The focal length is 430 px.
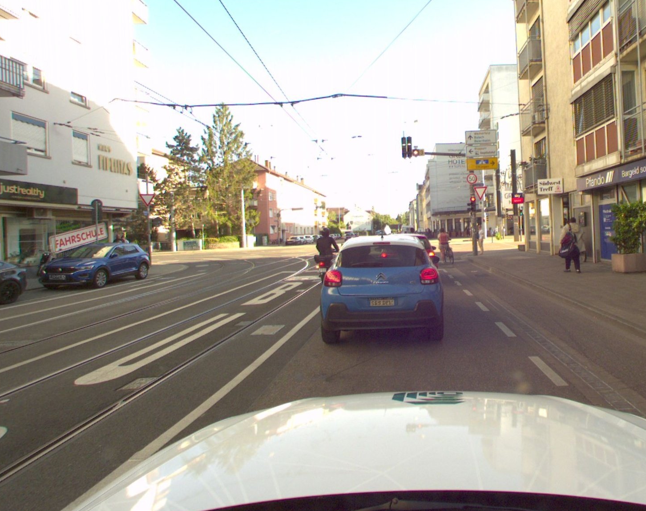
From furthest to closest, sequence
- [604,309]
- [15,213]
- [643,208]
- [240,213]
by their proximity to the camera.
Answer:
[240,213] → [15,213] → [643,208] → [604,309]

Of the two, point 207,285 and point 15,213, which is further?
point 15,213

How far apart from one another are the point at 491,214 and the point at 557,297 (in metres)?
59.0

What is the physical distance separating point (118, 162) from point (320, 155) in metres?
11.1

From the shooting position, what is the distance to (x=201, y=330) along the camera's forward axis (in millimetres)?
7631

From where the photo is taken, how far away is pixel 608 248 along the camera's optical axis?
12290 mm

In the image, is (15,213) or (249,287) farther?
(15,213)

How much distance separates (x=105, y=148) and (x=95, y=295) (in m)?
12.2

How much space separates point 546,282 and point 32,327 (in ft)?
34.6

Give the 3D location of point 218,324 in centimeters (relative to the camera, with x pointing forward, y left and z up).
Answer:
(802, 165, -114)

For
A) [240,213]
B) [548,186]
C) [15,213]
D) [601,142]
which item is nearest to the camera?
[601,142]

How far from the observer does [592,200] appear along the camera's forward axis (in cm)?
1284

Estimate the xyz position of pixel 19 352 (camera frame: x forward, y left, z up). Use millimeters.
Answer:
(7327, 4083, -1298)

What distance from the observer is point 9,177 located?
19.4 meters

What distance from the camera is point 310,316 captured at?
8.26 meters

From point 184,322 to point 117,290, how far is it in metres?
8.25

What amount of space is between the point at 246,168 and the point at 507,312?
57.9 metres

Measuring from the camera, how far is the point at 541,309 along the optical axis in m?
7.31

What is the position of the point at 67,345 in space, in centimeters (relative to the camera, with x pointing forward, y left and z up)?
(737, 353, -126)

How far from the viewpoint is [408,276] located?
18.6ft

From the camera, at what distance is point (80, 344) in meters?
7.38

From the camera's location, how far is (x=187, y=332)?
767 cm
